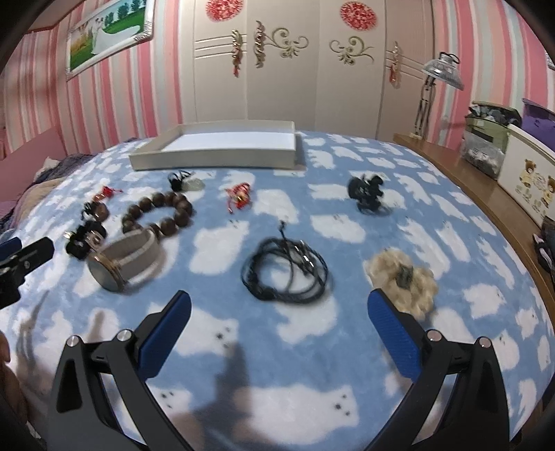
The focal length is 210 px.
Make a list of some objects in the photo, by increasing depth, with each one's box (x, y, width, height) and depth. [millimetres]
wristwatch: [87, 228, 74, 64], 139 mm
beige fluffy scrunchie: [363, 248, 75, 73], 153 mm
black cord bracelet: [241, 221, 87, 83], 193 mm
brown bead bracelet: [122, 191, 71, 48], 205 mm
black hair tie: [348, 175, 36, 38], 243 mm
black hair tie: [168, 170, 25, 22], 276 mm
white shallow box: [129, 120, 167, 50], 452 mm

